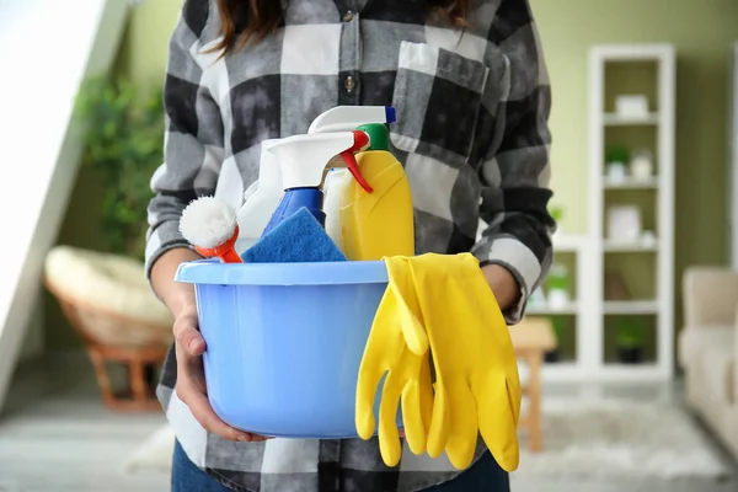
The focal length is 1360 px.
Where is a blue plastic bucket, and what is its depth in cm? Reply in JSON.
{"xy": [287, 341], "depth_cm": 149.4}
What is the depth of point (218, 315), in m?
1.53
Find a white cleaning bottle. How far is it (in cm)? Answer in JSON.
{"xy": [260, 199], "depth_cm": 167.8}
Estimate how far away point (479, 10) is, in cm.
199.9
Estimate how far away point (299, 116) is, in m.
1.96
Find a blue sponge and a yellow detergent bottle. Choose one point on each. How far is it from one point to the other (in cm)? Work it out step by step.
Blue sponge: at (294, 242), depth ~ 150.2 cm
Yellow detergent bottle: at (378, 206), depth ~ 161.9 cm
Gap in the image plane ~ 10.3 cm
Depth gap = 161.9 - 150.2 = 11.7 cm
Total distance = sqrt(gap in the image plane**2 + depth gap**2) = sqrt(10.3**2 + 11.7**2) = 15.6 cm
